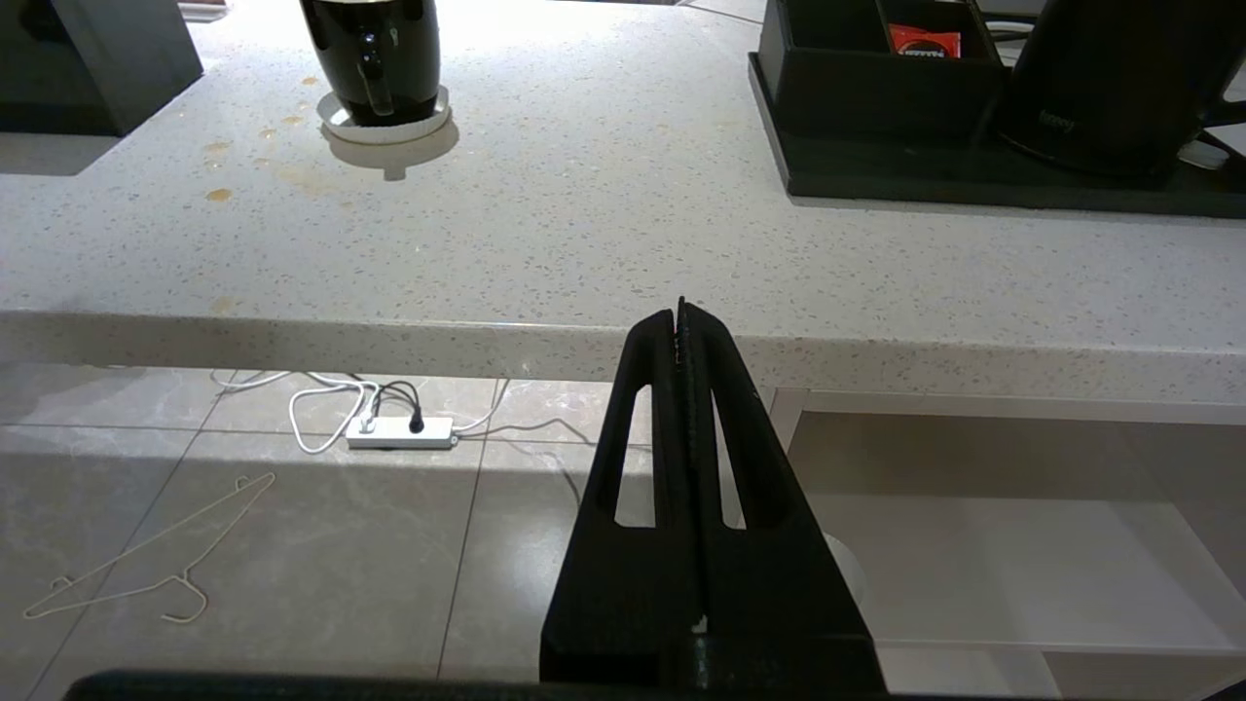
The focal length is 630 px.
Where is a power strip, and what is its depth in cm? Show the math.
Position in the image: (391, 434)
Edges: (346, 433), (452, 433)
Size in the image = 452 − 346 = 106 px
Physical size ≈ 22.0 cm
Depth = focal length × physical size ÷ size in the image = 630 × 22.0 ÷ 106 = 130.8 cm
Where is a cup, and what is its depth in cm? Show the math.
Position in the image: (374, 35)
Edges: (320, 63), (439, 63)
Size in the image = 439 − 320 = 119 px
Physical size ≈ 8.1 cm
Depth = focal length × physical size ÷ size in the image = 630 × 8.1 ÷ 119 = 42.9 cm
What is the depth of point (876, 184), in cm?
40.5
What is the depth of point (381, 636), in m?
1.038
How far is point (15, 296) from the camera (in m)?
0.313
